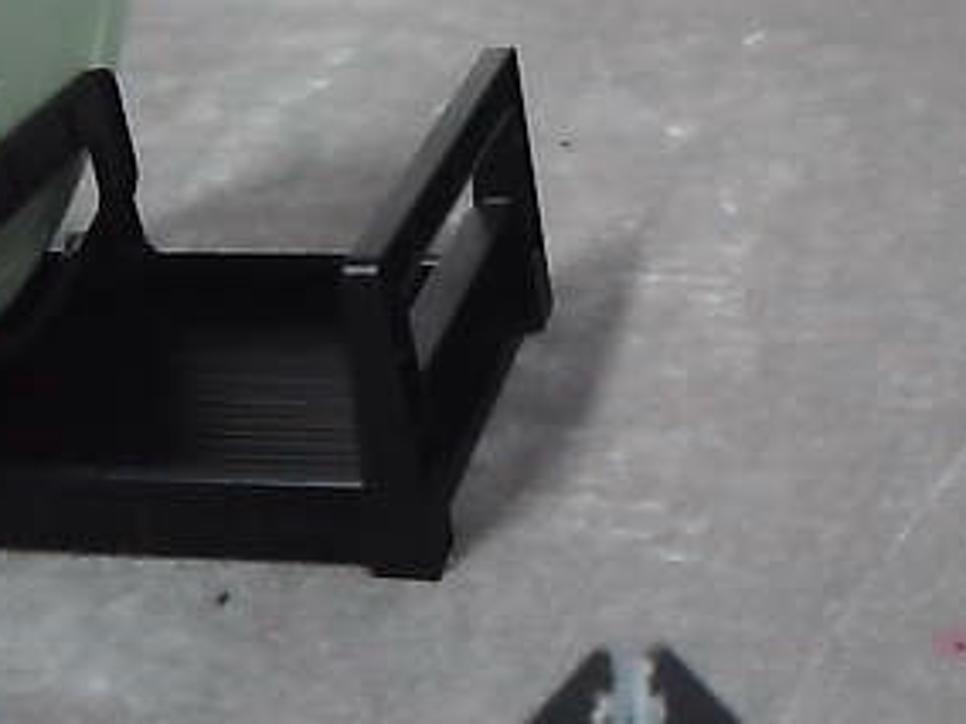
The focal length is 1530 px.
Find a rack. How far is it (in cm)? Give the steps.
Position in the image: (171, 399)
Edges: (34, 117), (34, 545)
Apparent size = 545 − 117 = 428 px
True size ≈ 10.5 cm
Depth = focal length × true size ÷ apparent size = 1530 × 10.5 ÷ 428 = 37.5 cm
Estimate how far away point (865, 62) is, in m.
0.556
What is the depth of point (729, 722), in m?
0.111
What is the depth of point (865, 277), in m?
0.428
